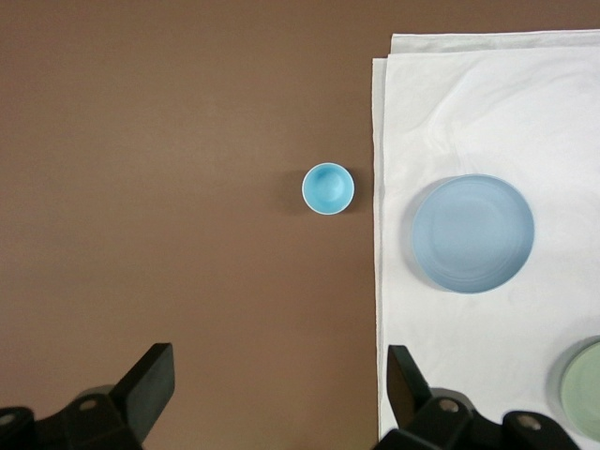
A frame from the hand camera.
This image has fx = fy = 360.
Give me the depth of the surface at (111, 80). 61.3 centimetres
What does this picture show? It shows a robot gripper's view of a few pastel-coloured dishes on a brown surface partly covered by a white cloth.
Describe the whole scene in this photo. A brown surface is seen from above, with a white cloth covering its right side. A light blue plate and part of a pale green dish rest on the cloth, while a small bright blue cup or bowl sits on the bare surface to its left. Two black gripper fingers reach in from the bottom edge.
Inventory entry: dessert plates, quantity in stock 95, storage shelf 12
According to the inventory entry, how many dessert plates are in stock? 95 plates
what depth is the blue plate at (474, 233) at 60.4 centimetres
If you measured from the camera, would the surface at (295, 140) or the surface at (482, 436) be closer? the surface at (482, 436)
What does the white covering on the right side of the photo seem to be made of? Fabric
